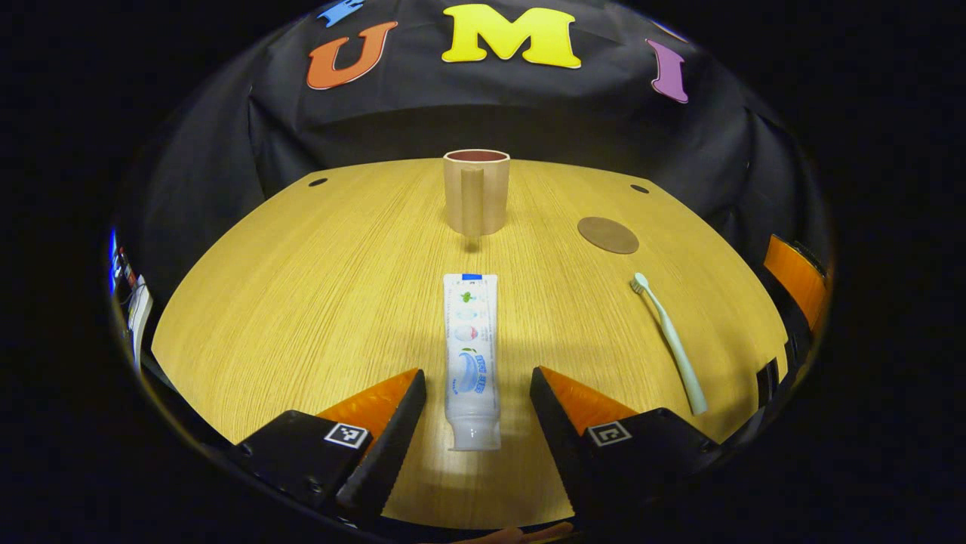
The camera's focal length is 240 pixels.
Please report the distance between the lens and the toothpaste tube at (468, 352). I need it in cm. 15.2 cm.
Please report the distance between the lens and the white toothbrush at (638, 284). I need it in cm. 20.9 cm.
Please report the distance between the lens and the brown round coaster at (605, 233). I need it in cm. 29.3 cm.
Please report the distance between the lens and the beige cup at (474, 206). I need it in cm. 23.0 cm.
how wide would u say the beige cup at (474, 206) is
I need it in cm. 6.8 cm.
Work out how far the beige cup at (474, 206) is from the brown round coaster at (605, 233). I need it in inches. 7.4 in.
